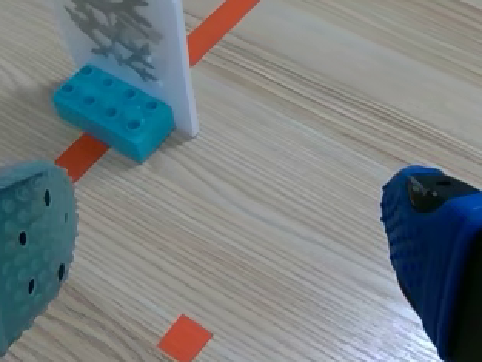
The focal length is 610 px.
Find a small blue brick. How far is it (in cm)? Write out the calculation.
Location: (107, 107)
Opposite edges: (63, 86), (163, 138)
Span in the image = √((163 − 63)² + (138 − 86)²) = 113 px
Physical span ≈ 6.7 cm
Distance from the camera = focal length × physical span ÷ span in the image = 610 × 6.7 ÷ 113 = 36.2 cm
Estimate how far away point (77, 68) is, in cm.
39.1
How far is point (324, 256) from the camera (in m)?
0.325
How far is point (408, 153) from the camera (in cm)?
36.9
